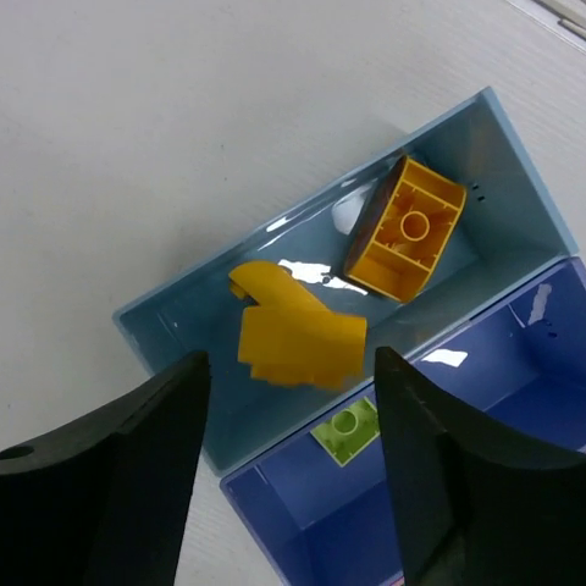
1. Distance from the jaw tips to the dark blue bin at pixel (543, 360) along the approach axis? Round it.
6 cm.
